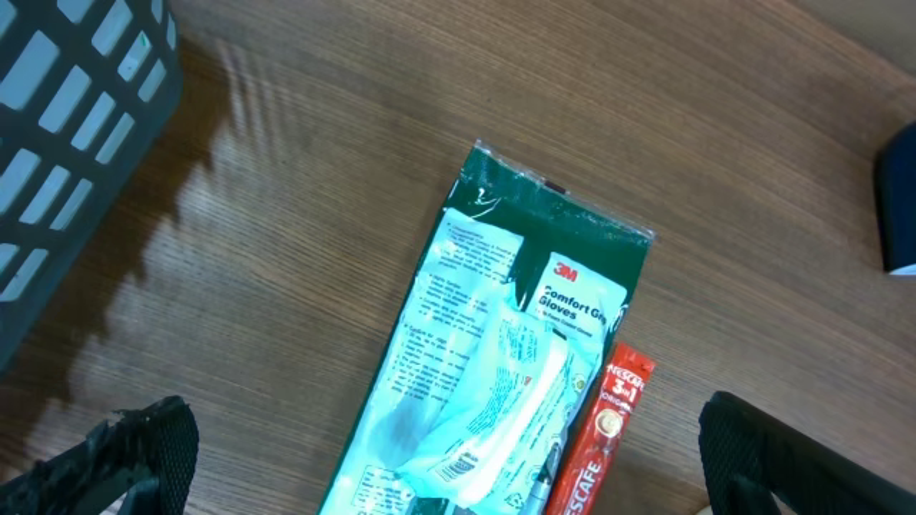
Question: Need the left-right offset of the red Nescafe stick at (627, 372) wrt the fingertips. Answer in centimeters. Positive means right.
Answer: 11.0

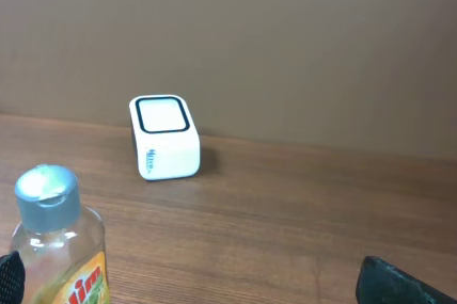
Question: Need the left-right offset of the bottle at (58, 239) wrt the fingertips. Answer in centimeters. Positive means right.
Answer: -7.2

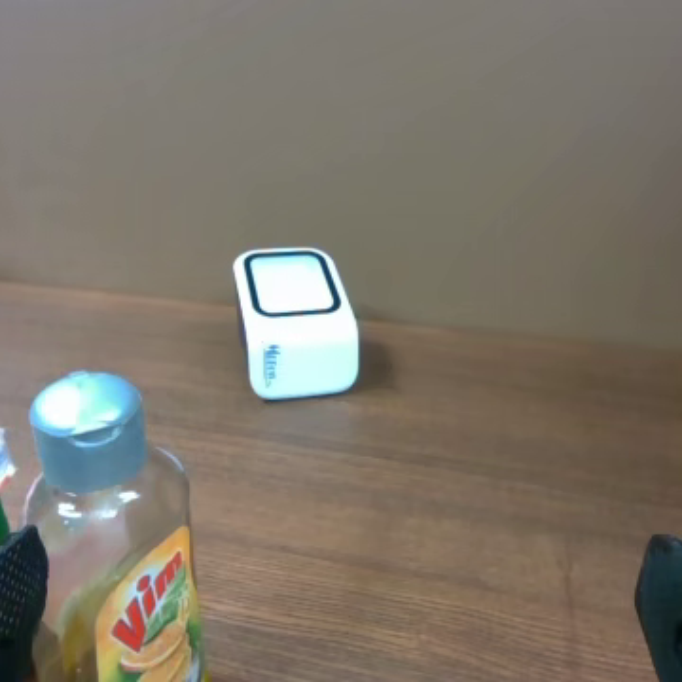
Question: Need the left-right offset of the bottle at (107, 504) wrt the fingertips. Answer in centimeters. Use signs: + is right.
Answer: -7.2

